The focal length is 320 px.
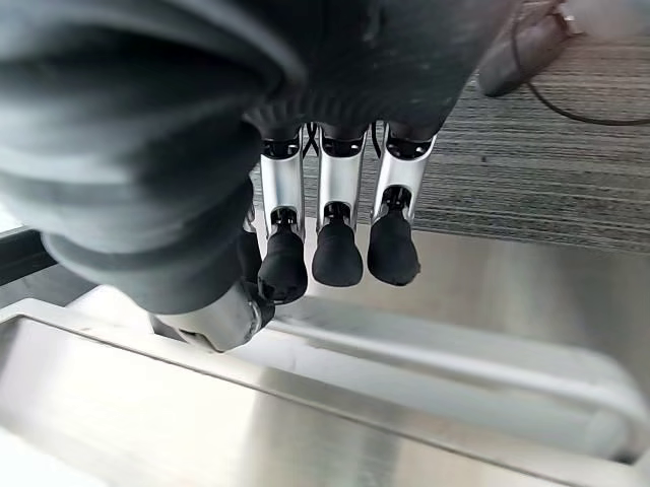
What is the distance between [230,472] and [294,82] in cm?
14.5

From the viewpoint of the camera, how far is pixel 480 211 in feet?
1.77

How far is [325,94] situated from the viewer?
0.238 ft

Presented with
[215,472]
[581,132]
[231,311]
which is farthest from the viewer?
[581,132]

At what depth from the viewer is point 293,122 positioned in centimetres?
8.4

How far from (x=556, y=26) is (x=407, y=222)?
1.544 feet

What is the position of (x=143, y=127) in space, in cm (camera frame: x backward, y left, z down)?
(-4.7, 2.4, -2.0)

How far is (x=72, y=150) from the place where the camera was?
1.82 inches

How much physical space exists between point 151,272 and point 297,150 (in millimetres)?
83

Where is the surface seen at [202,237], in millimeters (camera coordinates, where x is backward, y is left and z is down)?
(-70, 24, -5)

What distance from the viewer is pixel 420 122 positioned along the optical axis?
8.9cm

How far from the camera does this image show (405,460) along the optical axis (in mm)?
104

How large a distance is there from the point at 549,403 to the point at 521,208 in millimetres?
479

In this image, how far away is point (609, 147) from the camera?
447mm

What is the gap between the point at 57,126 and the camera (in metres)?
0.04

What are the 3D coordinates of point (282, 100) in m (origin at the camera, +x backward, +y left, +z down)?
(-0.070, 0.006, -0.035)

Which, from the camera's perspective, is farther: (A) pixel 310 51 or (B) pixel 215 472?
(B) pixel 215 472

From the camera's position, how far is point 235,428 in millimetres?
124

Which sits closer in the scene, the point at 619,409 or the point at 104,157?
the point at 104,157

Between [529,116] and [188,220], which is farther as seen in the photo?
[529,116]

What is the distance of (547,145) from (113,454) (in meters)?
0.60

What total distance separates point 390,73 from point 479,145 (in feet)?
1.68

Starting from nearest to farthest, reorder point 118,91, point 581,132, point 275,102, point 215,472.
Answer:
point 118,91 < point 275,102 < point 215,472 < point 581,132
